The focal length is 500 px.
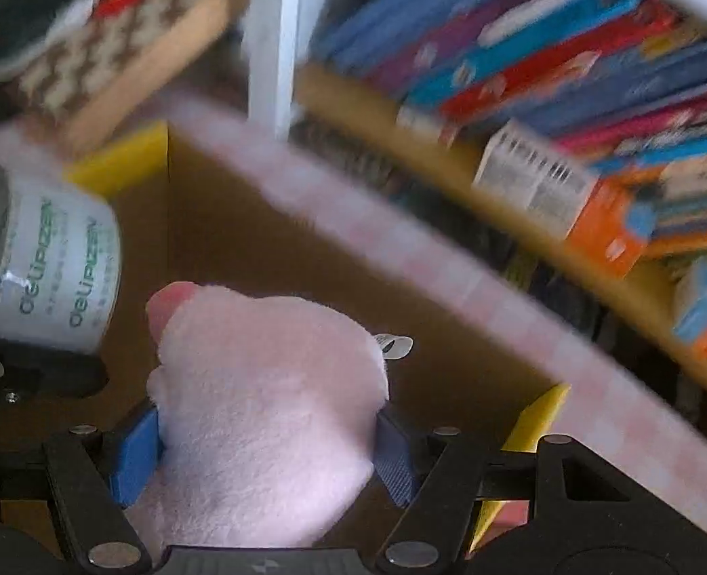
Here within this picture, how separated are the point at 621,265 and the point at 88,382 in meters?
0.360

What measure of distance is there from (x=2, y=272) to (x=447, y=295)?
0.302 m

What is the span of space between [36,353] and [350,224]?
0.293 metres

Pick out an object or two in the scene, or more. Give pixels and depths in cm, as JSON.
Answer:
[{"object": "cardboard box", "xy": [225, 216], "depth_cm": 26.0}, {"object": "chessboard", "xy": [130, 33], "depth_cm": 39.8}, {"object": "pink plush toy", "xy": [272, 413], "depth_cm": 11.3}]

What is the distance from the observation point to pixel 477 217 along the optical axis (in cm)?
50.8

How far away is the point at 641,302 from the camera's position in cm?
34.9

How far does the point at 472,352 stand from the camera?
7.91 inches

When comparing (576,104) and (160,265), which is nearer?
(160,265)

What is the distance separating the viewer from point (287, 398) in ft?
0.377

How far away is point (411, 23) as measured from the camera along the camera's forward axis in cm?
41.2

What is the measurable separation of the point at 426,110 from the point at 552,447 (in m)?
0.402

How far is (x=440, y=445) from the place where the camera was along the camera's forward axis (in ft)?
0.317

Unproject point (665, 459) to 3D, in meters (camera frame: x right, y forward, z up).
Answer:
(0.236, 0.306, -0.122)

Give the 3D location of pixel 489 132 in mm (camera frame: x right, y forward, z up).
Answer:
(122, 417, 133)

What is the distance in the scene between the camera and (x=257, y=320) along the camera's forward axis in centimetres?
12.5

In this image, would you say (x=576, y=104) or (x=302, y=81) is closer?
(x=576, y=104)

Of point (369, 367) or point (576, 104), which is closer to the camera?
point (369, 367)

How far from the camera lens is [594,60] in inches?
13.02
